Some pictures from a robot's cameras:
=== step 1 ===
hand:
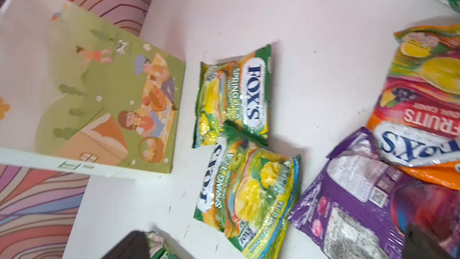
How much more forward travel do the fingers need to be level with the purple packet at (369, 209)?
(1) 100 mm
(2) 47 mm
1
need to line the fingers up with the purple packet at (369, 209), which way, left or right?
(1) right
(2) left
1
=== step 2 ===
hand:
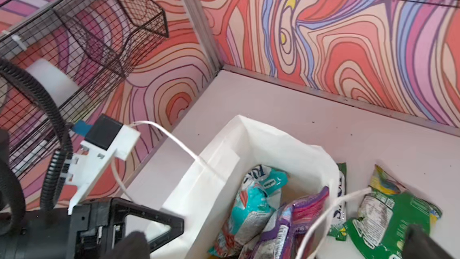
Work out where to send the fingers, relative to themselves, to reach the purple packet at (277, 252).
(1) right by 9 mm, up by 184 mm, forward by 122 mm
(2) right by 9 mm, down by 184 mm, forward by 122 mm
2
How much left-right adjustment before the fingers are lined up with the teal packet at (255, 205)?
left by 18 mm
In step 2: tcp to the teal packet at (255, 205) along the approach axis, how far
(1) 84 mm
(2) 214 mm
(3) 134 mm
2
